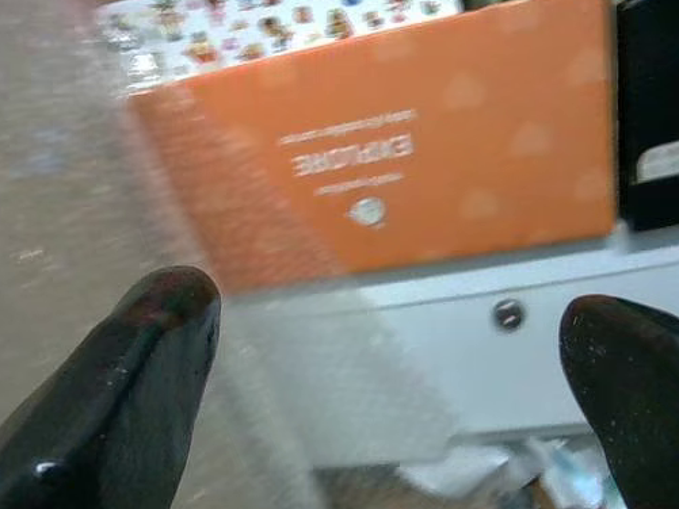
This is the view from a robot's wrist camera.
Can you see the orange carton?
yes

